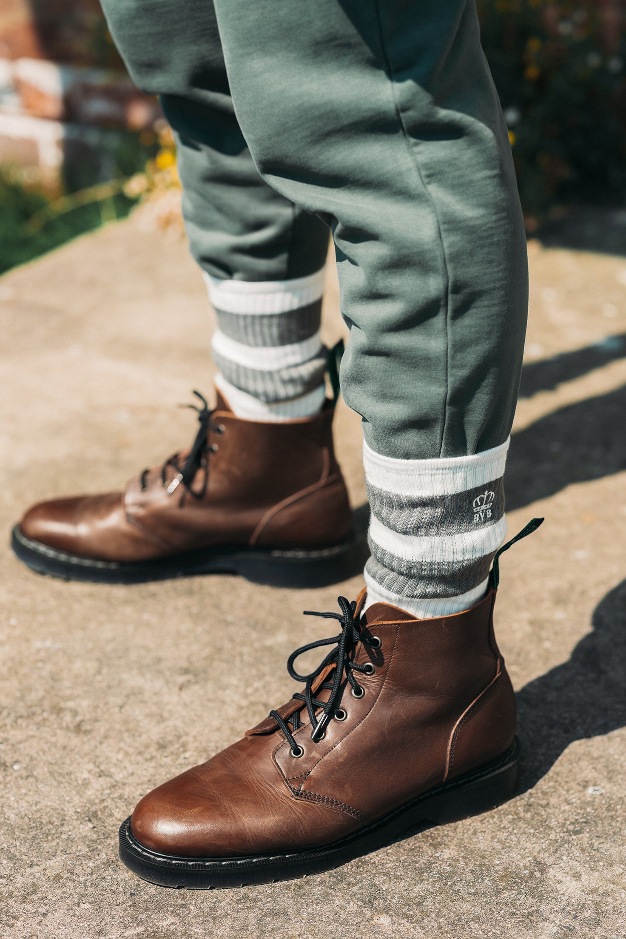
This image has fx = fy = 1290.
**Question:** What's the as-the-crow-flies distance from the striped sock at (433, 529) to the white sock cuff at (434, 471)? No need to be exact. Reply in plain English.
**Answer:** As the crow flies, the striped sock at (433, 529) to the white sock cuff at (434, 471) is 44 millimeters.

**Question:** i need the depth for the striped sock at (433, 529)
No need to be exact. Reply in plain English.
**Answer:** The striped sock at (433, 529) sits 913 millimeters from the camera.

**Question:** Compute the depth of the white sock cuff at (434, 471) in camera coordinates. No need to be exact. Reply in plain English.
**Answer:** The distance from the camera to the white sock cuff at (434, 471) is 897 millimeters.

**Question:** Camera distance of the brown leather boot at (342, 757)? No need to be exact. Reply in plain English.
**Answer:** The camera is separated from the brown leather boot at (342, 757) by 945 millimeters.

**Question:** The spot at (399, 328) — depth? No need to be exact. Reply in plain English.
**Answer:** The camera sees the spot at (399, 328) at a depth of 869 millimeters.

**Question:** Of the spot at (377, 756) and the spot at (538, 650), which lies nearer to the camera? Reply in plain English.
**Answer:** Of the spot at (377, 756) and the spot at (538, 650), the one in front from the camera's view is the spot at (377, 756).

